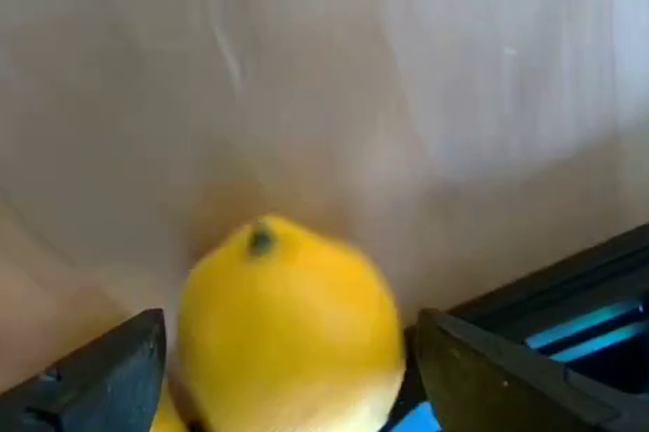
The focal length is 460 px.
**Question:** Tell me the distance from the viewpoint to the dark frame rail at x=595, y=293.
Options: 6.1 cm | 12.6 cm
**Answer:** 12.6 cm

**Question:** In which direction and by how much should the end effector translate sideways to align with the dark frame rail at x=595, y=293?
Options: 8.3 cm to the right | 8.3 cm to the left
**Answer:** 8.3 cm to the right

